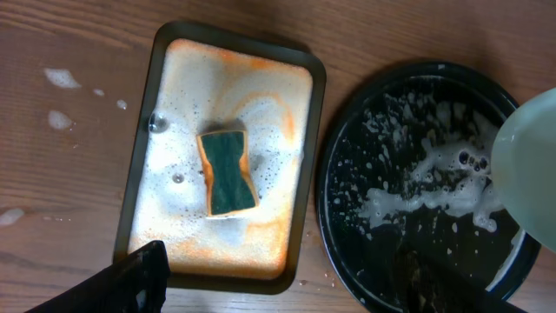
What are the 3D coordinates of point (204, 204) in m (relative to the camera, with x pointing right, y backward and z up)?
(-0.085, -0.318, -0.054)

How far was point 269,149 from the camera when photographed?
33.6 centimetres

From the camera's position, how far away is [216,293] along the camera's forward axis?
32.6 cm

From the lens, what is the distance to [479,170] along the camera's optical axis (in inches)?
16.01

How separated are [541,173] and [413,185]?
5.18 inches

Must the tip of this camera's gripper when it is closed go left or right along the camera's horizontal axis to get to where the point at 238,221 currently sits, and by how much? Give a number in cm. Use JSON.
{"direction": "left", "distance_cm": 4.6}

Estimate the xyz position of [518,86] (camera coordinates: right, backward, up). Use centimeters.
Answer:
(37.0, -43.3, 10.9)

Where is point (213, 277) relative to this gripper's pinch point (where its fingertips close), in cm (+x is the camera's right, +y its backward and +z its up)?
(-7.3, -22.0, -10.1)

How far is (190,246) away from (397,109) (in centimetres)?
31.3

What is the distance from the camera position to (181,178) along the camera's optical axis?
31.3 cm

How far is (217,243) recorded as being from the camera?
32.0 cm

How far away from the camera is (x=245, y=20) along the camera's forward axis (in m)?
0.345

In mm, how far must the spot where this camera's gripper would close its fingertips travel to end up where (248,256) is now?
247

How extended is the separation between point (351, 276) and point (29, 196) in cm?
37.5

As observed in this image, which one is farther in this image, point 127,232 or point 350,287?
point 350,287

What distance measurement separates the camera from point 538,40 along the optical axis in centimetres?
44.4

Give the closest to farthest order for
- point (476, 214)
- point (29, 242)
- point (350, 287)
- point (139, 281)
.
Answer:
point (139, 281), point (29, 242), point (350, 287), point (476, 214)

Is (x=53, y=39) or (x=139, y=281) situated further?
(x=53, y=39)

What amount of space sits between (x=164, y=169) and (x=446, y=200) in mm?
373

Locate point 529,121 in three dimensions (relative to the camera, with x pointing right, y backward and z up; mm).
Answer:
(268, -300, 38)

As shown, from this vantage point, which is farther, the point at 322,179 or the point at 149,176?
the point at 322,179

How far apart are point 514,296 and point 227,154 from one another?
47.7 cm

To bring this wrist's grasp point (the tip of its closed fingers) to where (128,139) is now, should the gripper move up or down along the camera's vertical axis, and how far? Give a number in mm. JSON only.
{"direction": "up", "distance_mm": 53}

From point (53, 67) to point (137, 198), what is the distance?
0.543 ft

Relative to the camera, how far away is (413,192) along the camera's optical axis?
0.384 m

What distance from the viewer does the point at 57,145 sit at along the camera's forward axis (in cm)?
29.5

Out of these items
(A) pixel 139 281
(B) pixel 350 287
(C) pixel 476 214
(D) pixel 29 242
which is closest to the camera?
(A) pixel 139 281
